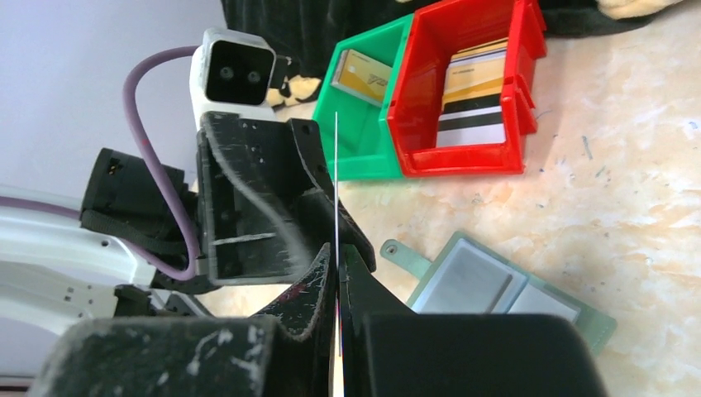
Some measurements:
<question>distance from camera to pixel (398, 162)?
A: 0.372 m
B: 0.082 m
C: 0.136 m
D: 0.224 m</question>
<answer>A</answer>
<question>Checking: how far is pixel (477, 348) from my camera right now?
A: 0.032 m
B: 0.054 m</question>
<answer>A</answer>
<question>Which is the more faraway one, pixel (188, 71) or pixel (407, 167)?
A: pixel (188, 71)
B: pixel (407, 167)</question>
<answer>A</answer>
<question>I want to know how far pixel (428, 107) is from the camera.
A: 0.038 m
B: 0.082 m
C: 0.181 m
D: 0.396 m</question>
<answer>D</answer>
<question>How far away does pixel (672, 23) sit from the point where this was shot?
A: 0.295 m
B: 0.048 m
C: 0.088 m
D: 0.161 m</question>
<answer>A</answer>
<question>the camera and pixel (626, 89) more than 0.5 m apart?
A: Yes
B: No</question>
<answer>B</answer>
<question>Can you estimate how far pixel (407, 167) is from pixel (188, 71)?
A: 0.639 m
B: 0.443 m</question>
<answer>A</answer>
